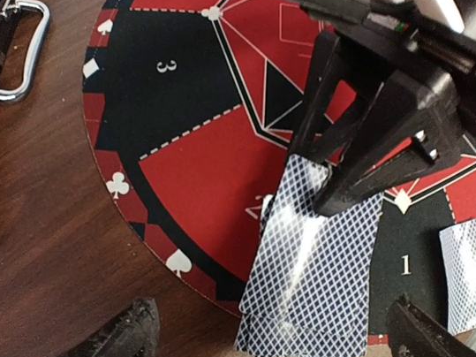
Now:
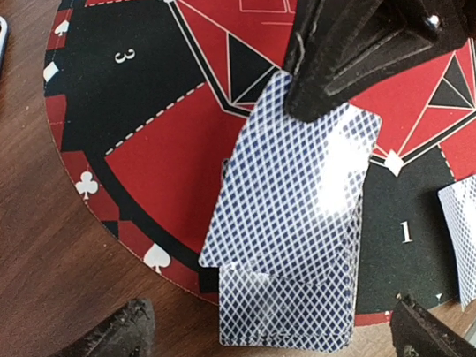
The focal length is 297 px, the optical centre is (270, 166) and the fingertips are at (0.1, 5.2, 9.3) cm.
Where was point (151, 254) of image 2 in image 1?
[174, 259]
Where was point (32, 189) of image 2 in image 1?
[60, 180]
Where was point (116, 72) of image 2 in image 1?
[156, 80]
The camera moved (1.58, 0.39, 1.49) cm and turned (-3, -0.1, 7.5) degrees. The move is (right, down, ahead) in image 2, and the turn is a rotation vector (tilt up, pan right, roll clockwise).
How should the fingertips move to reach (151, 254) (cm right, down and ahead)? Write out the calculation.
Match in image 1: (174, 259)
Lens distortion: too large to triangulate
Estimated depth ≈ 14.5 cm
Right of the camera ≈ -6.3 cm
Down from the camera ≈ 4.7 cm
From the fingertips = (right, down, depth) - fingertips = (-6.3, 4.7, 14.5) - (0.1, 5.2, 9.3) = (-6.4, -0.5, 5.2) cm
Would the fingertips close on that exact spot? no
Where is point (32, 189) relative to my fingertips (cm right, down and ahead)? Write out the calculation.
Match in image 1: (60, 180)
Lens distortion: too large to triangulate
Estimated depth ≈ 14.4 cm
Right of the camera ≈ -14.8 cm
Down from the camera ≈ 1.4 cm
From the fingertips = (right, down, depth) - fingertips = (-14.8, 1.4, 14.4) - (0.1, 5.2, 9.3) = (-14.9, -3.8, 5.1) cm
Would the fingertips close on that exact spot? no
